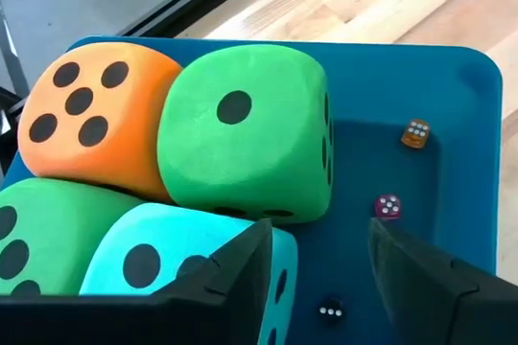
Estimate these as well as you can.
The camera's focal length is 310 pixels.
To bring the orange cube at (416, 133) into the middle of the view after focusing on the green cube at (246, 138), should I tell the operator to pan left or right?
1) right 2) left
1) right
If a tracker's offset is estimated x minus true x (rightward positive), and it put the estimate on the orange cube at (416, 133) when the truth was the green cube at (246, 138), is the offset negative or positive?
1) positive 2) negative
1) positive
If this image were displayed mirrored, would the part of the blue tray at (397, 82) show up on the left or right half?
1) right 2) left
2) left
